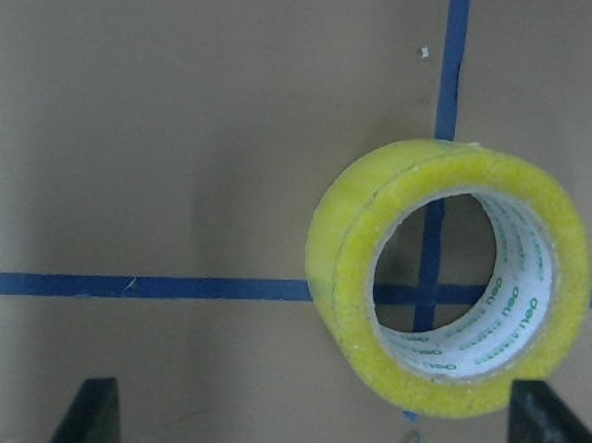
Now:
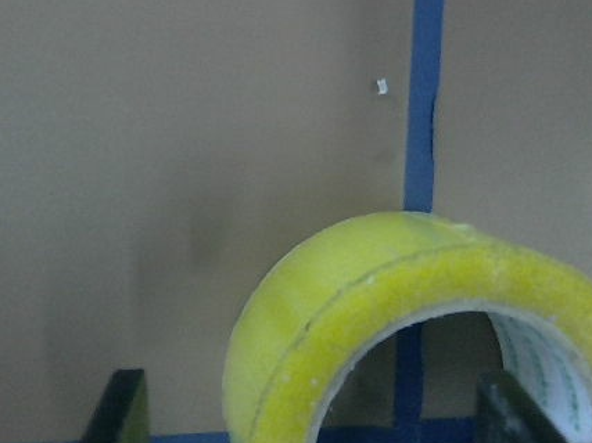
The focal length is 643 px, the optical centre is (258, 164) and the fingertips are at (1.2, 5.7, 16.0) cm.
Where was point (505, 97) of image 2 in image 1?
[510, 64]
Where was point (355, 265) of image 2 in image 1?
[405, 161]
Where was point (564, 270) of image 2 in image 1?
[538, 172]
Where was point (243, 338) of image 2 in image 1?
[324, 212]
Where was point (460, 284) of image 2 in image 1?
[471, 175]
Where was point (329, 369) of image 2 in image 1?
[386, 222]
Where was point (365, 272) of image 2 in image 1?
[412, 163]
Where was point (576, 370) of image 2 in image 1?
[542, 238]
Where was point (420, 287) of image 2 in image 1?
[446, 175]
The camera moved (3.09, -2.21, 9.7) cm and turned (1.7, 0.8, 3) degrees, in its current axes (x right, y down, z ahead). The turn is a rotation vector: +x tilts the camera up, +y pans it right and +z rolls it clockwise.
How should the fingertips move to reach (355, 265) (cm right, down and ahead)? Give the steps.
Same point in image 1: (405, 161)
Lens distortion: small
With the camera's turn undone = (405, 161) rotated by (-1.7, -0.8, -3) degrees = (396, 173)
Shift in y = 173 - 265 = -92 px
Pixels from centre = 173 - 164 = 9 px
Depth = (focal length * move down - pixels from centre * move ahead) / shift = (643 * (-2.21) - 9 * 9.7) / (-92) = (-1421.03 - 87.3) / (-92) = -1508.33 / (-92) = 16.4 cm
Right of the camera = (x - centre x) * depth / focal length = (355 - 258) * 16.4 / 643 = 2.5 cm
Down from the camera = (y - centre y) * depth / focal length = (265 - 164) * 16.4 / 643 = 2.6 cm
From the fingertips = (right, down, depth) - fingertips = (2.5, 2.6, 16.4) - (1.2, 5.7, 16.0) = (1.3, -3.1, 0.4) cm
Between the fingers? no
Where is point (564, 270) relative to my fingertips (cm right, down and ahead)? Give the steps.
Same point in image 1: (538, 172)
Lens distortion: small
With the camera's turn undone = (538, 172) rotated by (-1.7, -0.8, -3) degrees = (528, 177)
Shift in y = 177 - 270 = -93 px
Pixels from centre = 177 - 164 = 13 px
Depth = (focal length * move down - pixels from centre * move ahead) / shift = (643 * (-2.21) - 13 * 9.7) / (-93) = (-1421.03 - 126.1) / (-93) = -1547.13 / (-93) = 16.6 cm
Right of the camera = (x - centre x) * depth / focal length = (564 - 258) * 16.6 / 643 = 7.9 cm
Down from the camera = (y - centre y) * depth / focal length = (270 - 164) * 16.6 / 643 = 2.7 cm
From the fingertips = (right, down, depth) - fingertips = (7.9, 2.7, 16.6) - (1.2, 5.7, 16.0) = (6.7, -3.0, 0.6) cm
Between the fingers? no
